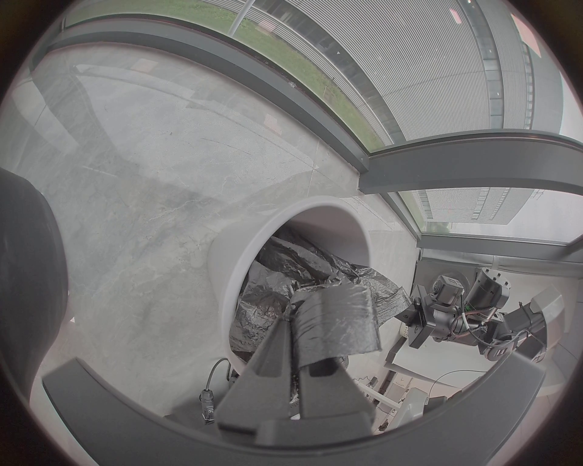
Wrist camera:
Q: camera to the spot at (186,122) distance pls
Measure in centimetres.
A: About 24.8 centimetres
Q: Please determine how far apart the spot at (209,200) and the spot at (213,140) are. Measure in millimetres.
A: About 133 millimetres
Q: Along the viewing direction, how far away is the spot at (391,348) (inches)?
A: About 58.9 inches
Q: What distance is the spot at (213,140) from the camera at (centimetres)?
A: About 28.9 centimetres
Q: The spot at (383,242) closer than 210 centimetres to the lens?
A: Yes
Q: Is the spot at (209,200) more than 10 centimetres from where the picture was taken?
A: Yes
